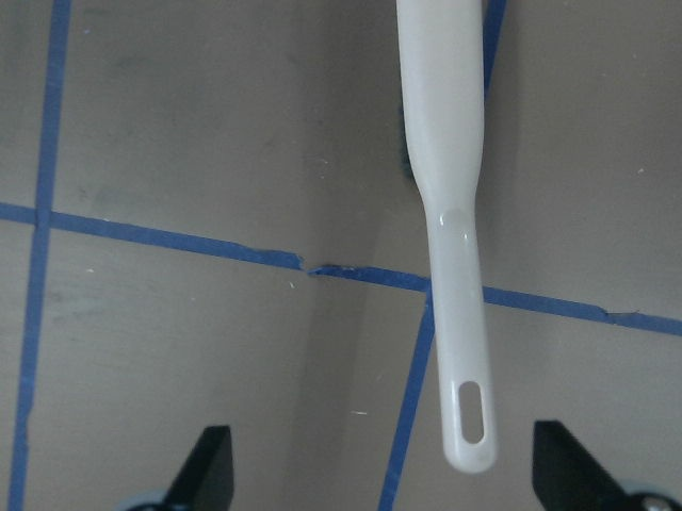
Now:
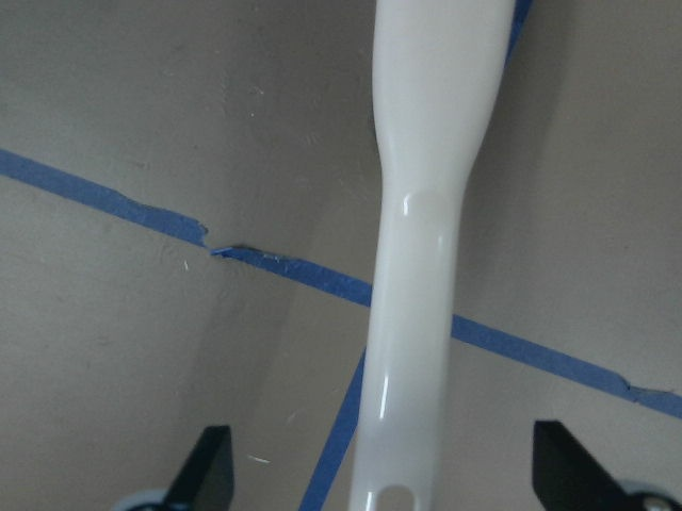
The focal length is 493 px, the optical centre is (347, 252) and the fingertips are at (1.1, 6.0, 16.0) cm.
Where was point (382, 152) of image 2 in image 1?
[420, 189]
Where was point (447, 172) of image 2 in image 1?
[462, 197]
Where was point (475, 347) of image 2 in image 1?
[497, 305]
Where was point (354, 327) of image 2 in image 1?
[411, 307]
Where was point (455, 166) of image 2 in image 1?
[466, 192]
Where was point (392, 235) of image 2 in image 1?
[437, 240]
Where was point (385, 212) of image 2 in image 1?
[429, 229]
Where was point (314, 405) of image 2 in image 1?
[392, 366]
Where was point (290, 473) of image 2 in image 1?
[382, 418]
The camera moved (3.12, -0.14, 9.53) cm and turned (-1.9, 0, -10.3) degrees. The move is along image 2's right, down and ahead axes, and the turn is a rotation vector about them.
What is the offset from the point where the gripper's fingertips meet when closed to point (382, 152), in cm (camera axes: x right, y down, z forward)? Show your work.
In image 1: (420, 189)
Lens distortion: small
Without the rotation = (420, 189) rotated by (1.9, 0, 10.3) degrees = (432, 187)
Disparity in x = 432 - 382 = 50 px
Pixels from centre = 432 - 347 = 85 px
Depth = (focal length * move right - pixels from centre * move ahead) / disparity = (493 * 3.12 - 85 * 9.53) / 50 = (1538.16 - 810.05) / 50 = 728.11 / 50 = 14.6 cm
Right of the camera = (x - centre x) * depth / focal length = (382 - 347) * 14.6 / 493 = 1.0 cm
Down from the camera = (y - centre y) * depth / focal length = (152 - 252) * 14.6 / 493 = -3.0 cm
Offset = (right, down, depth) - fingertips = (1.0, -3.0, 14.6) - (1.1, 6.0, 16.0) = (-0.1, -9.0, -1.4) cm
Between the fingers? no
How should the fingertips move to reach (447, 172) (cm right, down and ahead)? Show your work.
In image 1: (462, 197)
Lens distortion: small
Without the rotation = (462, 197) rotated by (1.9, 0, 10.3) degrees = (472, 202)
Disparity in y = 202 - 172 = 30 px
Pixels from centre = 202 - 252 = -50 px
Depth = (focal length * move down - pixels from centre * move ahead) / disparity = (493 * (-0.14) - (-50) * 9.53) / 30 = (-69.02 - (-476.5)) / 30 = 407.48 / 30 = 13.6 cm
Right of the camera = (x - centre x) * depth / focal length = (447 - 347) * 13.6 / 493 = 2.8 cm
Down from the camera = (y - centre y) * depth / focal length = (172 - 252) * 13.6 / 493 = -2.2 cm
Offset = (right, down, depth) - fingertips = (2.8, -2.2, 13.6) - (1.1, 6.0, 16.0) = (1.7, -8.2, -2.4) cm
Between the fingers? no
